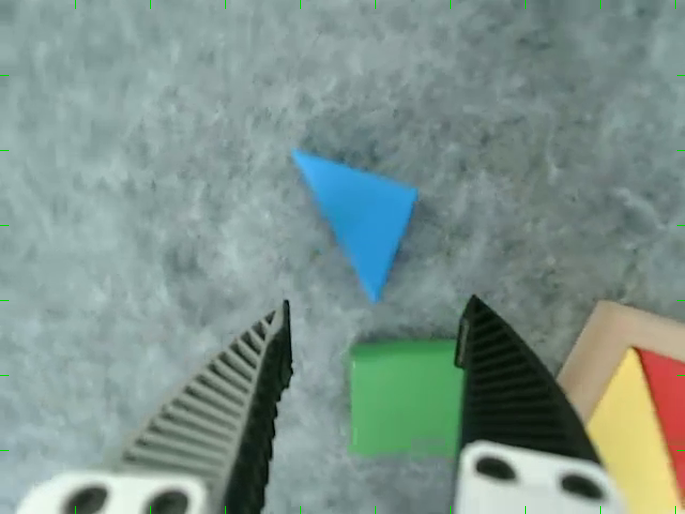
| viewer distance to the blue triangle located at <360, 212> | 12.2cm |
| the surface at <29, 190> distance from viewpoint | 13.7cm |
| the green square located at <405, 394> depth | 14.0cm |
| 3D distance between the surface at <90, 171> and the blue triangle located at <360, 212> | 7.6cm |
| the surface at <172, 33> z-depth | 12.7cm |
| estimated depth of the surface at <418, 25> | 12.6cm |
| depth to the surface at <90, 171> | 13.5cm |
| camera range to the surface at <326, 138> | 13.2cm |
